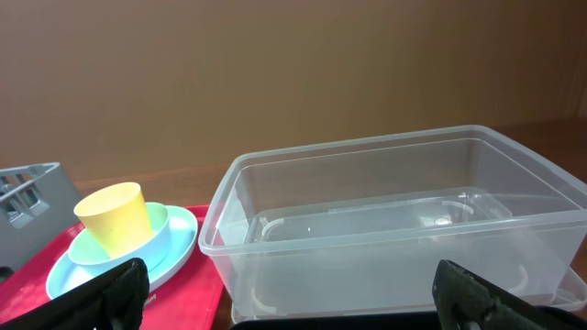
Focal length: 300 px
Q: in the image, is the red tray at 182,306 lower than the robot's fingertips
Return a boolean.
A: True.
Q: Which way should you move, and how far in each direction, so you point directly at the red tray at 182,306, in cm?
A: 12 centimeters left and 19 centimeters down.
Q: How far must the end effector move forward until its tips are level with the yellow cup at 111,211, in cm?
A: Roughly 21 centimeters ahead of the tips.
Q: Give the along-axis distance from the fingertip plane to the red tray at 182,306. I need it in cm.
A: Roughly 15 centimeters ahead of the tips.
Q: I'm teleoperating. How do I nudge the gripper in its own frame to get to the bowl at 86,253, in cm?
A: The TCP reaches the bowl at 86,253 after a tool-frame translation of 25 centimeters left, 17 centimeters down and 20 centimeters forward.
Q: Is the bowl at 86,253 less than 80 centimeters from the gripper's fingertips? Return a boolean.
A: True
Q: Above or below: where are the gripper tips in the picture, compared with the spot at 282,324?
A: The gripper tips appear above the spot at 282,324 in the picture.
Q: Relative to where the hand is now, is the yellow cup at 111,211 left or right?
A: The yellow cup at 111,211? left.
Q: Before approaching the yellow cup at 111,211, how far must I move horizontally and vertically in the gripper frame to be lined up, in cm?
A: Move the gripper 20 centimeters left and 12 centimeters down.
